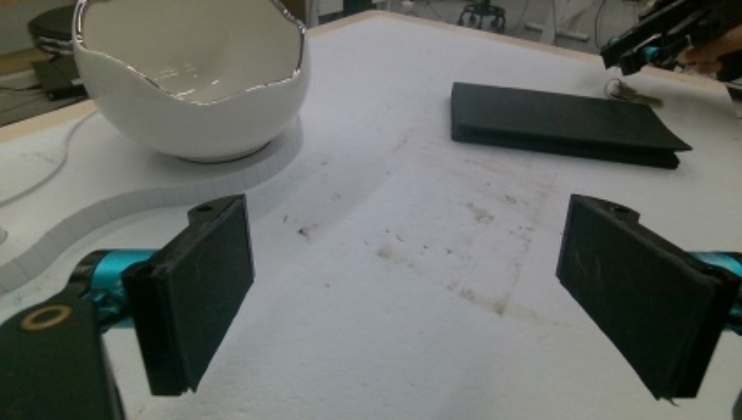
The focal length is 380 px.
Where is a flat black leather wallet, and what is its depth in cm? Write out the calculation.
Location: (562, 123)
Edge pixels: (451, 109), (680, 139)
Apparent size = sqrt((680 - 451)^2 + (139 - 109)^2) = 231 px
Physical size: about 19.2 cm
Depth = focal length * physical size / apparent size = 380 * 19.2 / 231 = 31.6 cm
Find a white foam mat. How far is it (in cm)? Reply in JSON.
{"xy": [394, 217], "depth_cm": 24.6}
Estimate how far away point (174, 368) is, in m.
0.067
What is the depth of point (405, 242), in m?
0.228
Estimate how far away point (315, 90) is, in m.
0.396
